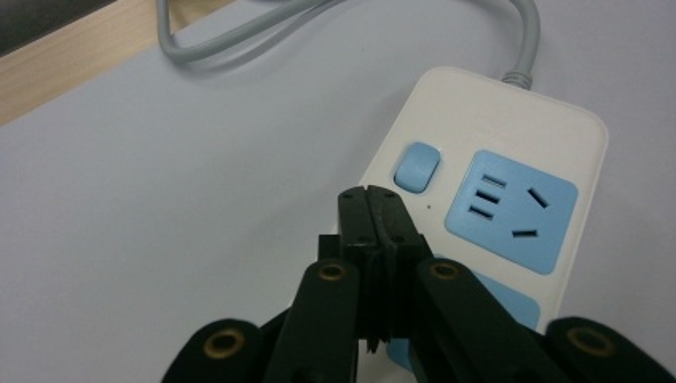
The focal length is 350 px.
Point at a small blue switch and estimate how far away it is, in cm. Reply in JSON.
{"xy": [421, 158], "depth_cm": 12.3}
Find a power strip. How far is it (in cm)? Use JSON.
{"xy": [488, 158], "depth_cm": 12.2}
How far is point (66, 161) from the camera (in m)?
0.176
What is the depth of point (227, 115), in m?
0.179
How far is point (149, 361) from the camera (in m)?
0.132
